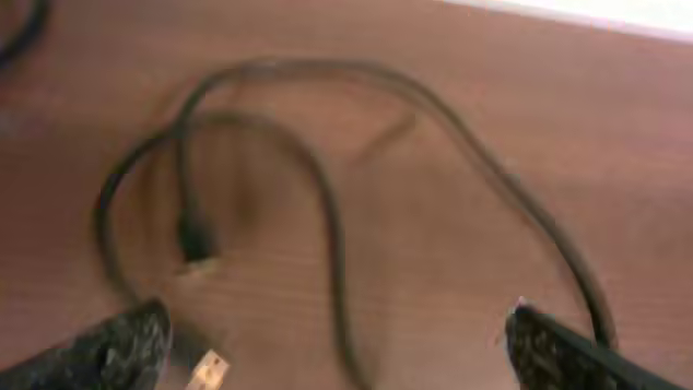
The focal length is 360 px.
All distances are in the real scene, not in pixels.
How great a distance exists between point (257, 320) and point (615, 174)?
27.3 centimetres

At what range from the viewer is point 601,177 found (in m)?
0.260

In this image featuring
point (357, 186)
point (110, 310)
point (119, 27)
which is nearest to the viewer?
point (110, 310)

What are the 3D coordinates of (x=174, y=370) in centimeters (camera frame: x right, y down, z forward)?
(-8.5, 8.7, 17.3)

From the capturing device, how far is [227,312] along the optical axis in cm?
18.8

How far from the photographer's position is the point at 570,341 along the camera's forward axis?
2.90 inches

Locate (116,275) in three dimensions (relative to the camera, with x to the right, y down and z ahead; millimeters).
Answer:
(-123, 43, 188)

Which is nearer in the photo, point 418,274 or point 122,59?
point 418,274

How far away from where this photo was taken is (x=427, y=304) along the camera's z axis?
0.204m

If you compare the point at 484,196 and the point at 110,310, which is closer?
the point at 110,310

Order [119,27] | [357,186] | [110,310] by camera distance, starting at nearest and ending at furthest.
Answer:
[110,310] → [357,186] → [119,27]

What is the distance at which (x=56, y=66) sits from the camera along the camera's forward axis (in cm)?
23.7

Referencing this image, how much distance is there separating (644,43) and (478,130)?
0.714 feet

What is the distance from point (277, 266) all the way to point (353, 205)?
59mm

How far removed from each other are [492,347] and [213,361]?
151 millimetres

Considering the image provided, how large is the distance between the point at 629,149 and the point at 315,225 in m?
0.254

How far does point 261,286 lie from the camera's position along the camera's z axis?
196 millimetres

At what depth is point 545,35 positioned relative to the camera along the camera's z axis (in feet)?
1.042

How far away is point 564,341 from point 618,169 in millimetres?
253

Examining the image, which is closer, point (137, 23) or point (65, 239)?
point (65, 239)

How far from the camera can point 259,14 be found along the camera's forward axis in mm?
281

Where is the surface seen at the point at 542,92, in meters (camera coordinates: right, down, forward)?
(0.160, -0.084, 0.288)

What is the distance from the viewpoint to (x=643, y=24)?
339 mm
